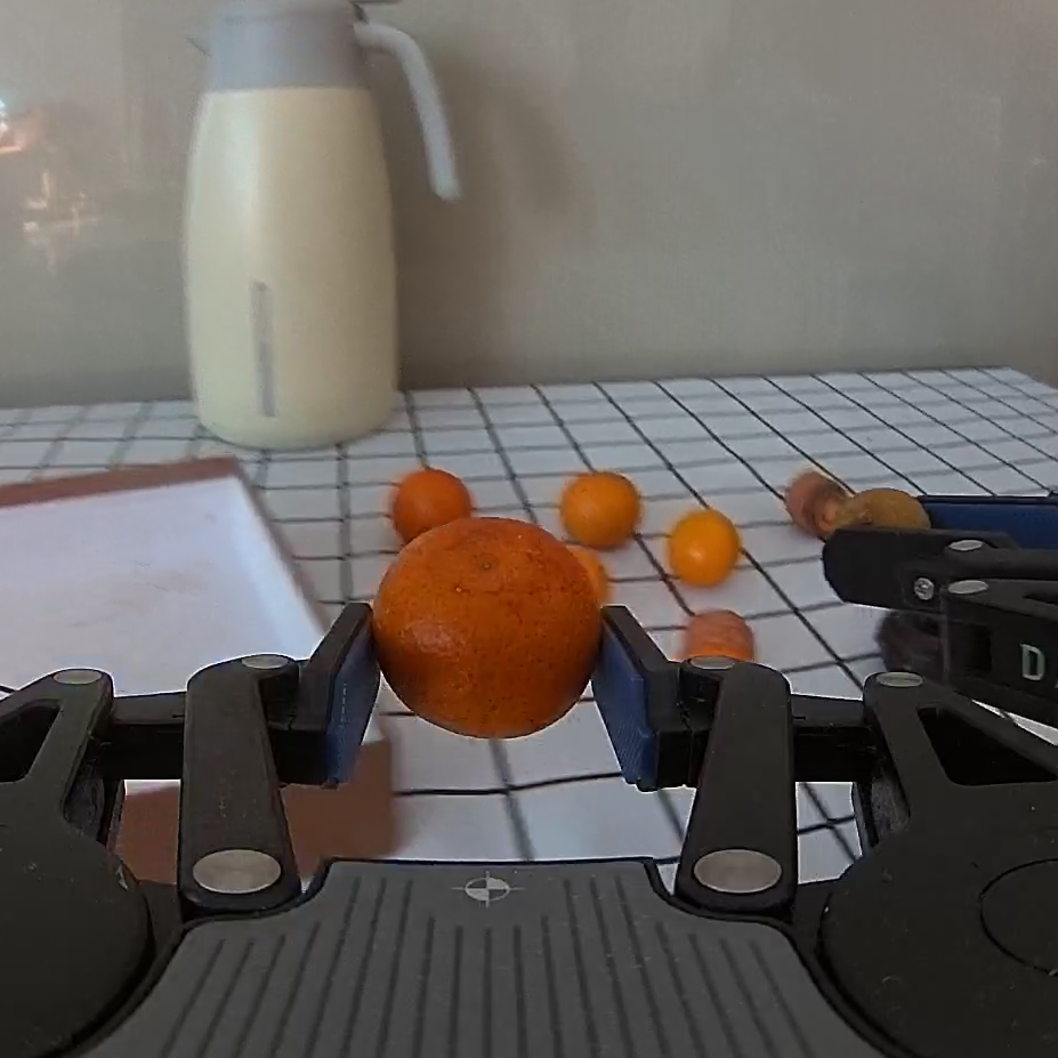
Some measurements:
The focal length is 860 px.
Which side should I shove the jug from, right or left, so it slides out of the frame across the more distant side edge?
left
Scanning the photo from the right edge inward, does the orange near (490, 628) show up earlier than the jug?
yes
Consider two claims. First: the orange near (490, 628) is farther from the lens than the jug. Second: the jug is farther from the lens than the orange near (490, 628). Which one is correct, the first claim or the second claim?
the second claim
